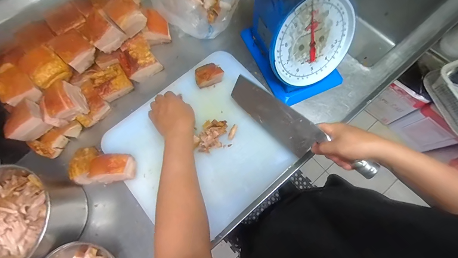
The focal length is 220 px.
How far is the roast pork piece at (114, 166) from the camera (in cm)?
47.5
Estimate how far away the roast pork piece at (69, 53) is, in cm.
54.7
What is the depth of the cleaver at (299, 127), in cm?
47.6
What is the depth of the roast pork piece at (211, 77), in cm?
54.7
